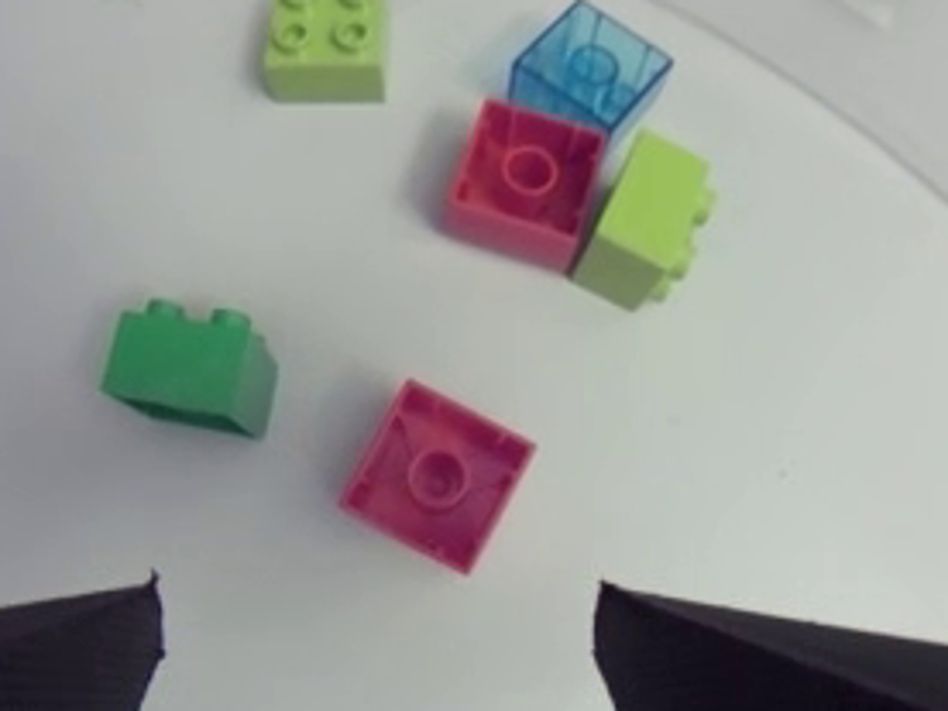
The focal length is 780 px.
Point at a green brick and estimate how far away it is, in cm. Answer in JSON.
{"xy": [190, 365], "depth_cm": 16.4}
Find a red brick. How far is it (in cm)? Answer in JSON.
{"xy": [437, 468], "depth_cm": 17.2}
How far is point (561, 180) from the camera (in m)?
0.186
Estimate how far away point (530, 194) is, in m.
0.178
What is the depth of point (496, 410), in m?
0.190
